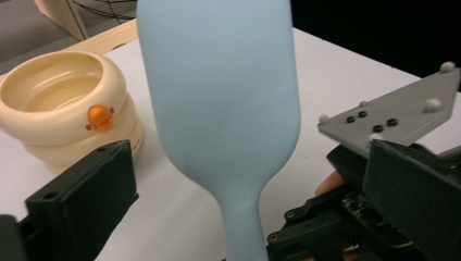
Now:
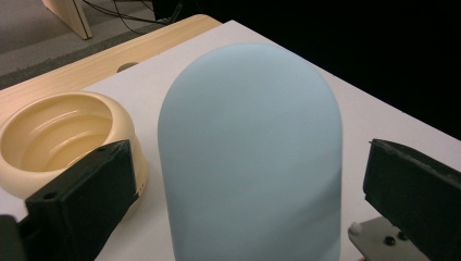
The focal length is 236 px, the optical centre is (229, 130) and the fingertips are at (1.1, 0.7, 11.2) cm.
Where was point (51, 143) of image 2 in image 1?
[51, 103]
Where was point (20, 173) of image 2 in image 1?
[22, 115]
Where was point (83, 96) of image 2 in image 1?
[78, 54]
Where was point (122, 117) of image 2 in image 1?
[113, 72]
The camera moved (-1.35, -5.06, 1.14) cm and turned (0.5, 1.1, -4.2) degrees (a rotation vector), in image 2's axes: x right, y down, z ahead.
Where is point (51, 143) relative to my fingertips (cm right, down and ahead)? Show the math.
Same point in image 1: (51, 103)
Lens distortion: small
Without the rotation = (51, 103) rotated by (-0.5, -1.1, 4.2) degrees = (46, 91)
Shift in y = 91 − 143 = -52 px
Pixels from centre = 91 − 130 = -39 px
Depth = (focal length × move down − pixels from centre × move ahead) ÷ shift = (236 × (-5.06) − (-39) × 1.14) ÷ (-52) = (-1194.16 − (-44.46)) ÷ (-52) = -1149.7 ÷ (-52) = 22.1 cm
Right of the camera = (x − centre x) × depth ÷ focal length = (51 − 229) × 22.1 ÷ 236 = -16.7 cm
Down from the camera = (y − centre y) × depth ÷ focal length = (143 − 130) × 22.1 ÷ 236 = 1.2 cm
From the fingertips = (right, down, depth) − fingertips = (-16.7, 1.2, 22.1) − (1.1, 0.7, 11.2) = (-17.8, 0.5, 10.9) cm
Between the fingers? no
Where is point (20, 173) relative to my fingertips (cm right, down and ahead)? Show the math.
Same point in image 1: (22, 115)
Lens distortion: small
Without the rotation = (22, 115) rotated by (-0.5, -1.1, 4.2) degrees = (16, 101)
Shift in y = 101 − 173 = -72 px
Pixels from centre = 101 − 130 = -29 px
Depth = (focal length × move down − pixels from centre × move ahead) ÷ shift = (236 × (-5.06) − (-29) × 1.14) ÷ (-72) = (-1194.16 − (-33.06)) ÷ (-72) = -1161.1 ÷ (-72) = 16.1 cm
Right of the camera ≈ -14.4 cm
Down from the camera ≈ 3.0 cm
From the fingertips = (right, down, depth) − fingertips = (-14.4, 3.0, 16.1) − (1.1, 0.7, 11.2) = (-15.5, 2.3, 4.9) cm
Between the fingers? no
